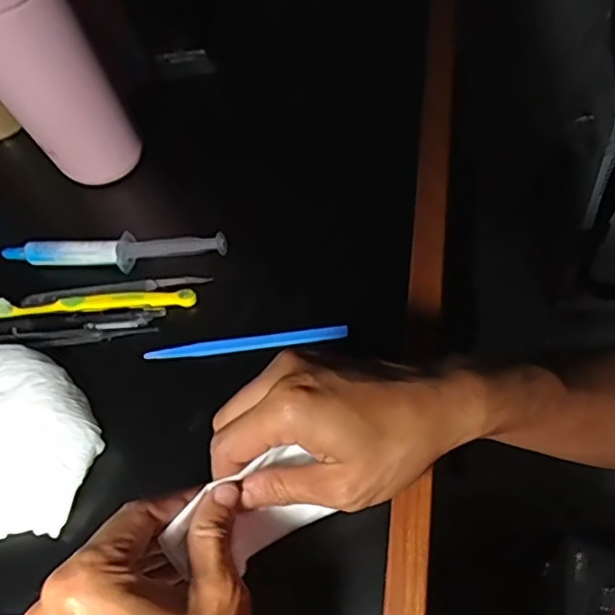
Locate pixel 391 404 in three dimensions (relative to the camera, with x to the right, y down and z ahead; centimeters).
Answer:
(4.2, 4.9, 27.3)

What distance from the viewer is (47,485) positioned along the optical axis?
14.81 inches

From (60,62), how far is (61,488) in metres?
0.282

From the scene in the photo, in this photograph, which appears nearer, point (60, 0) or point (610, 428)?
point (610, 428)

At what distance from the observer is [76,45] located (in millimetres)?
468

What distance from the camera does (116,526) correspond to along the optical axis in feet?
0.832

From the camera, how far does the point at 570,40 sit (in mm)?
899

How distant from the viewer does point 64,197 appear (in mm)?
641

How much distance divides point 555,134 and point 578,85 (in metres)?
0.085

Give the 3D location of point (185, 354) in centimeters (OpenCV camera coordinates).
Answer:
(-8.0, 4.0, 43.0)

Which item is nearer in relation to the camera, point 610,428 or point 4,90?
point 610,428

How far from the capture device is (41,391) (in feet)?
1.306

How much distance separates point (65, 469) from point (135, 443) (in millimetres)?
47

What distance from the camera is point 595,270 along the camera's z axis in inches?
41.36

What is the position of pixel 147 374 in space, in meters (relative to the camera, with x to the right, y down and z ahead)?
(-0.107, 0.054, 0.433)

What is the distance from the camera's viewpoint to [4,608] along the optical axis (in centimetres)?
35.6

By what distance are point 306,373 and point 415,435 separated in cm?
6.0

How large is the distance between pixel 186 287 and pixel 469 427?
9.93 inches

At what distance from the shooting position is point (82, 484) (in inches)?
14.99

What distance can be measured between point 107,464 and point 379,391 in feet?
0.729
